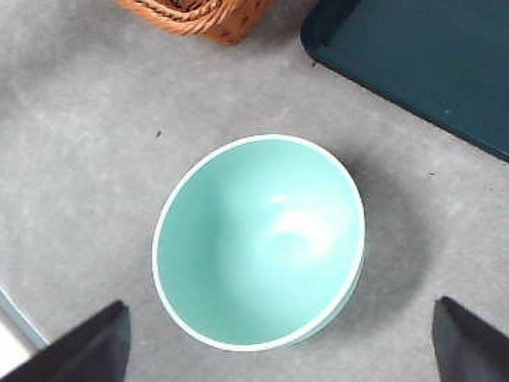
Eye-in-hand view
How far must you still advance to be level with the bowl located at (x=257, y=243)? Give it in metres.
Estimated 0.241 m.
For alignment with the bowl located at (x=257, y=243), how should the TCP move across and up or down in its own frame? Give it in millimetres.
Shift 14 mm left and 112 mm down.
